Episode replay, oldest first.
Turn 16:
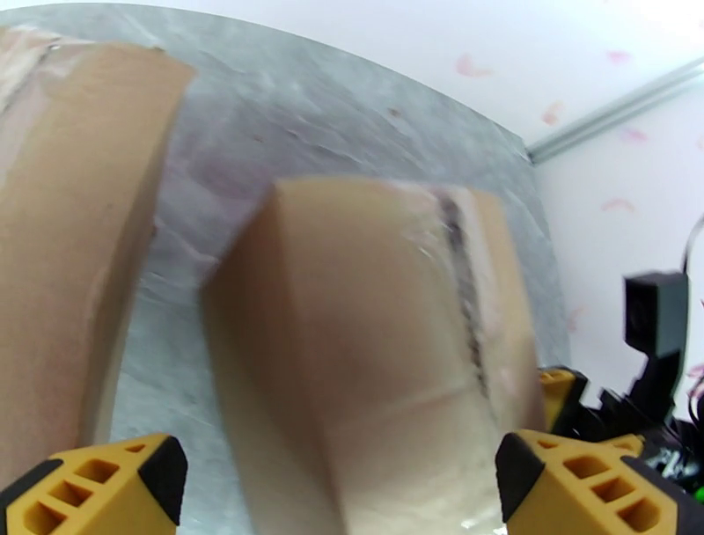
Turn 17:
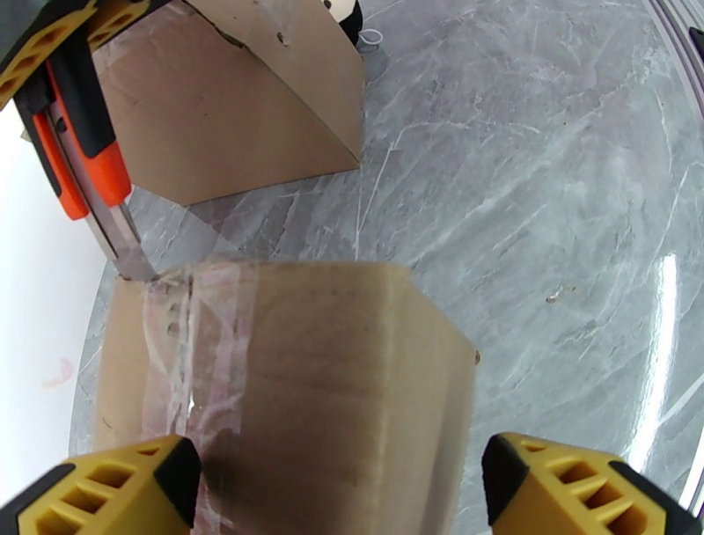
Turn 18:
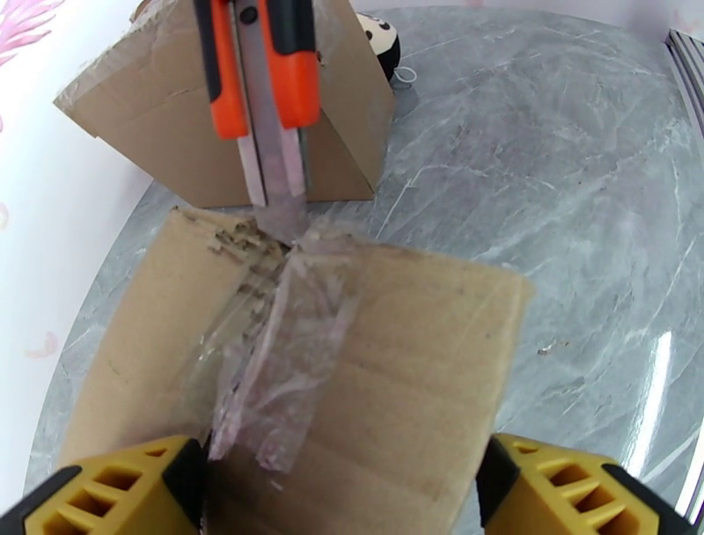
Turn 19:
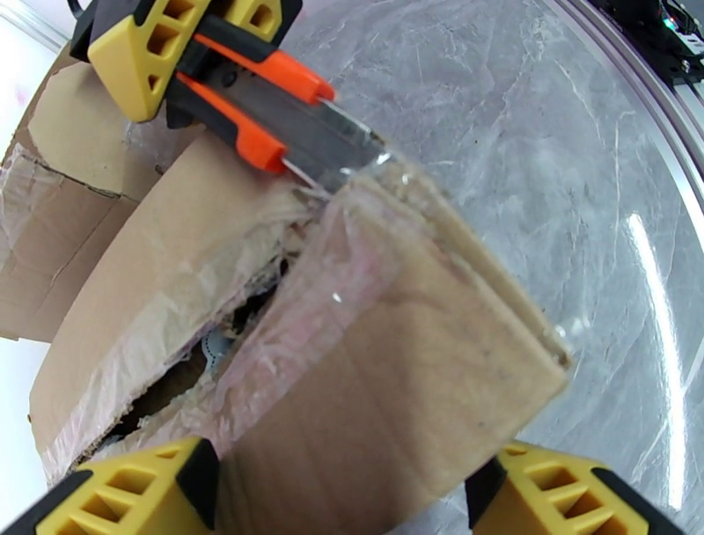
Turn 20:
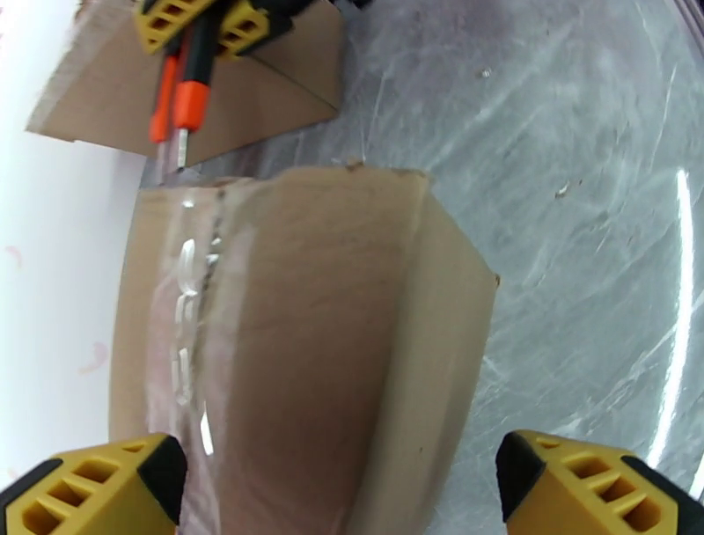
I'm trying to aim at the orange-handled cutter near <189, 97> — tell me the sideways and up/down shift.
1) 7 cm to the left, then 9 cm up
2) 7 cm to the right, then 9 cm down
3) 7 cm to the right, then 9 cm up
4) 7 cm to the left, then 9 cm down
1)

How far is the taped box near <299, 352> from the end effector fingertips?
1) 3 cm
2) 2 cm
1)

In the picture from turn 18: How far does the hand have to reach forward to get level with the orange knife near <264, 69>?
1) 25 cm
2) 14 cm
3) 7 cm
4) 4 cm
4)

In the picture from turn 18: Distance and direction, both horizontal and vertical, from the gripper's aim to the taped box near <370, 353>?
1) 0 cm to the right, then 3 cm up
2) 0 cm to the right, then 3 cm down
1)

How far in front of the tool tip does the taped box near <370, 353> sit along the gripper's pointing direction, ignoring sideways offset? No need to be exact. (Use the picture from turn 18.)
1 cm

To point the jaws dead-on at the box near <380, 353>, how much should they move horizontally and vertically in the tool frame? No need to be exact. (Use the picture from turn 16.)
1 cm to the right, then 1 cm up

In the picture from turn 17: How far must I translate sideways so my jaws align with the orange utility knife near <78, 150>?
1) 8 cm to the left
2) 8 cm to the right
1)

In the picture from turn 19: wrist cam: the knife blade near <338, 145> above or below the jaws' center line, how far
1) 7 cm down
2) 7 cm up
2)

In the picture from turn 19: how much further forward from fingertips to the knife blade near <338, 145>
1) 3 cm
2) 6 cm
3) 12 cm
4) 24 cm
1)

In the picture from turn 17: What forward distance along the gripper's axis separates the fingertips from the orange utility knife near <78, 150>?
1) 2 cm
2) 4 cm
2)

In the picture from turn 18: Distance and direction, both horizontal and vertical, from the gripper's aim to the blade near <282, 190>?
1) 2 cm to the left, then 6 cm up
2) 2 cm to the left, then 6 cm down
1)

